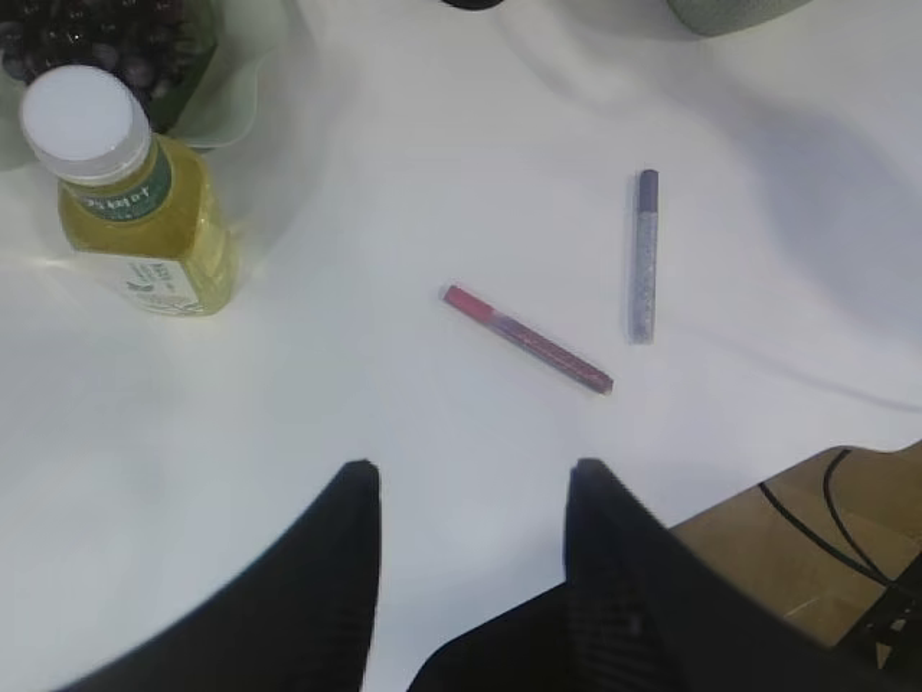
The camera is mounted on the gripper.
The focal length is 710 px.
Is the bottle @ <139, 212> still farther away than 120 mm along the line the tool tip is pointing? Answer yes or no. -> yes
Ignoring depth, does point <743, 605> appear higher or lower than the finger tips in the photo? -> Point <743, 605> is lower in the photo.
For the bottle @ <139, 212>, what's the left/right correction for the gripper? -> Close to 141 mm to the left.
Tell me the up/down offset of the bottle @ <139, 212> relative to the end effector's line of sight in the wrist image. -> Just 7 mm up.
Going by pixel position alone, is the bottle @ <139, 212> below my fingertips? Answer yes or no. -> No.
